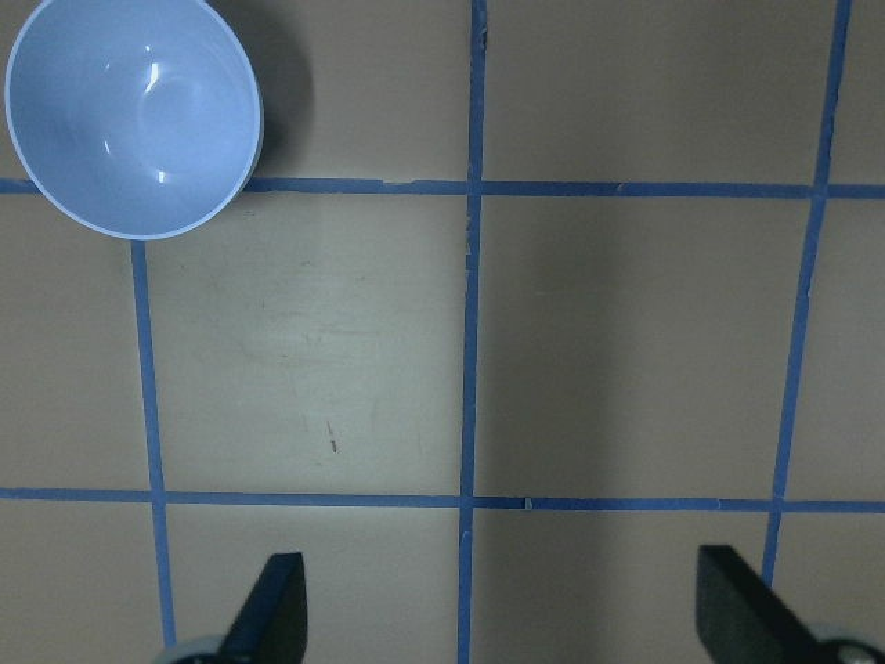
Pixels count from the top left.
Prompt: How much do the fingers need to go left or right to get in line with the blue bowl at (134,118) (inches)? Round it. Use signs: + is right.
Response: -9

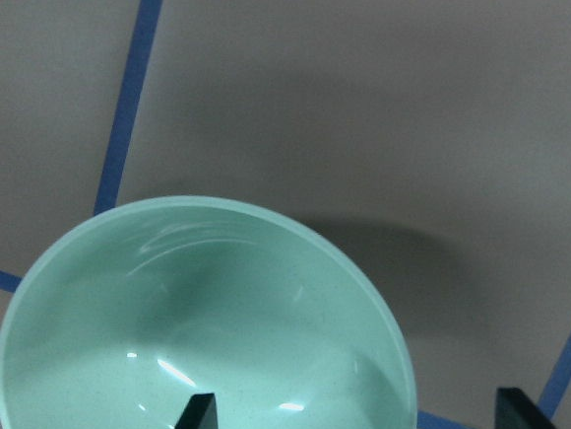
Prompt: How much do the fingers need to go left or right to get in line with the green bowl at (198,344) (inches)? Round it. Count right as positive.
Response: -3

